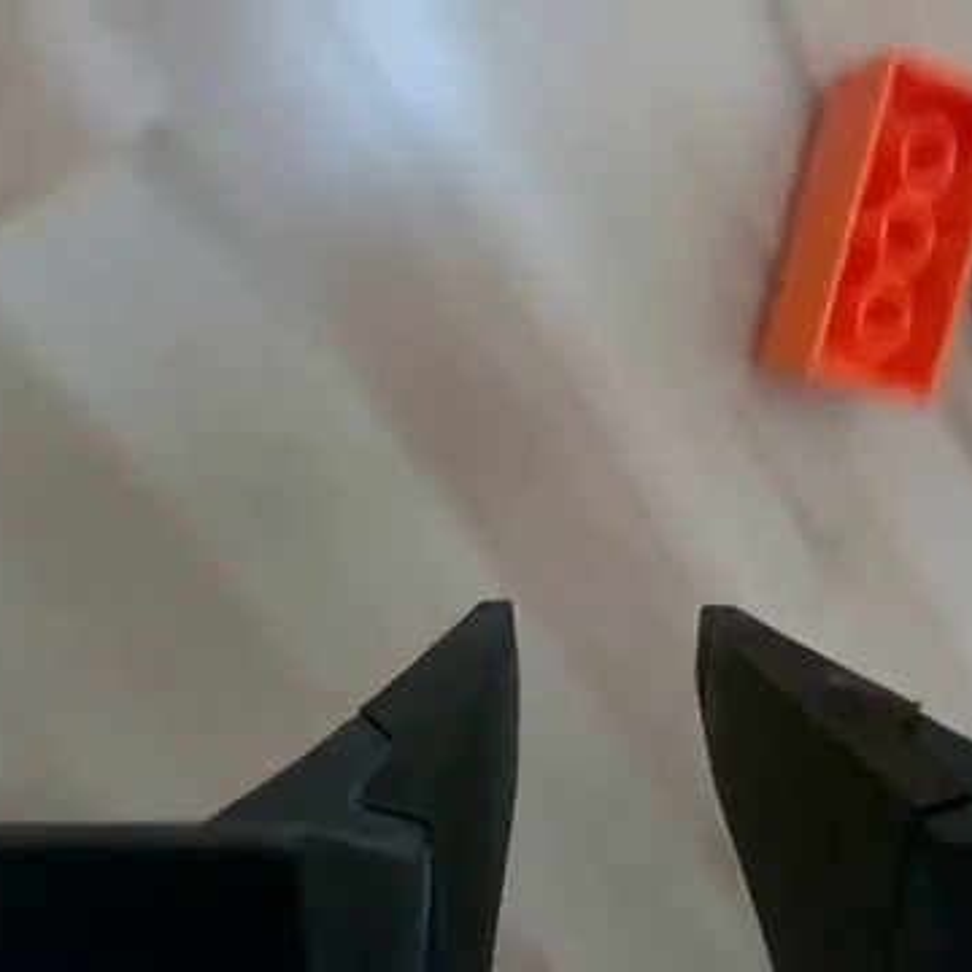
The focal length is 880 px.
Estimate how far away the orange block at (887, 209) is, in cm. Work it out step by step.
Real size ≈ 6.4 cm
Endpoints: (839, 389), (927, 60)
Size in the image = √((927 - 839)² + (389 - 60)²) = 341 px
Distance from the camera = focal length × real size / size in the image = 880 × 6.4 / 341 = 16.5 cm
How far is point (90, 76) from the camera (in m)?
0.15
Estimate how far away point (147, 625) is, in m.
0.17
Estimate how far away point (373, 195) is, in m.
0.17
